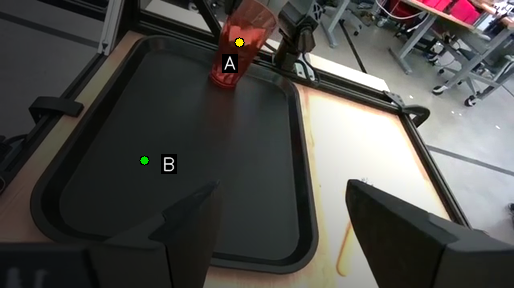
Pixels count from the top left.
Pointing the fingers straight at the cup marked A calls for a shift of 0.043 m to the left and 0.065 m up.
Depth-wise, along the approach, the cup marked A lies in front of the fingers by 0.402 m.
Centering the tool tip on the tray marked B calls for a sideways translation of 0.173 m to the left.
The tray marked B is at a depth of 0.376 m.
